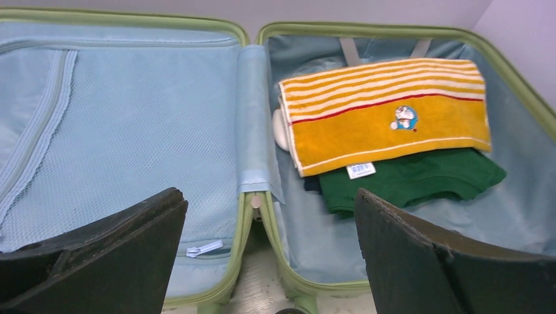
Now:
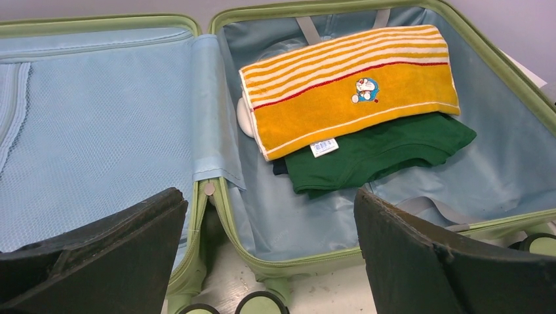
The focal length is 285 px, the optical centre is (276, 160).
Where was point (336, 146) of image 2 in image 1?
[373, 171]
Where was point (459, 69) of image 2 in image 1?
[494, 107]
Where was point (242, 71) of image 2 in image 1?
[282, 84]
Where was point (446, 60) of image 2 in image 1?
[482, 97]
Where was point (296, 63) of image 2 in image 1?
[337, 82]
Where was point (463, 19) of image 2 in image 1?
[503, 59]
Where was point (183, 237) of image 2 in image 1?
[225, 247]
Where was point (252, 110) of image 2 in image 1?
[290, 124]
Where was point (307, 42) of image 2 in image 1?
[346, 63]
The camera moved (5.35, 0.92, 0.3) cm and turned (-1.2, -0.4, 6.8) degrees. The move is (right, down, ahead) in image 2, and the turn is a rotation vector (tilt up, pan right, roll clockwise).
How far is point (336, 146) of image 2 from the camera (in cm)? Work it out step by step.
Match in image 1: (373, 171)
Lens distortion: small
Without the rotation = (373, 171) rotated by (1.2, 0.4, -6.8) degrees = (375, 153)
Parallax in x = 375 - 336 = 39 px
Pixels from centre = 375 - 276 = 99 px
Depth = (focal length * move right - pixels from centre * move ahead) / parallax = (285 * 5.35 - 99 * 0.3) / 39 = (1524.75 - 29.7) / 39 = 1495.05 / 39 = 38.3 cm
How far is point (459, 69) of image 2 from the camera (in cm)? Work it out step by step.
Match in image 1: (494, 107)
Lens distortion: small
Without the rotation = (494, 107) rotated by (1.2, 0.4, -6.8) degrees = (490, 75)
Parallax in x = 490 - 459 = 31 px
Pixels from centre = 490 - 276 = 214 px
Depth = (focal length * move right - pixels from centre * move ahead) / parallax = (285 * 5.35 - 214 * 0.3) / 31 = (1524.75 - 64.2) / 31 = 1460.55 / 31 = 47.1 cm
